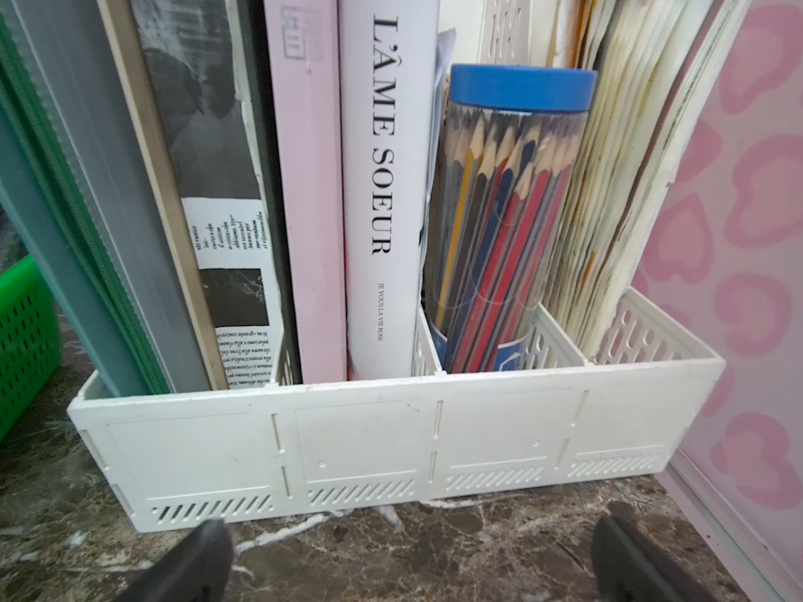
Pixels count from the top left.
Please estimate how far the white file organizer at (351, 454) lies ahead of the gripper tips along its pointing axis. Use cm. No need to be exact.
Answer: Approximately 9 centimeters
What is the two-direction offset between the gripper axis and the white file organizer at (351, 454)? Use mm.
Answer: Left 31 millimeters and down 57 millimeters
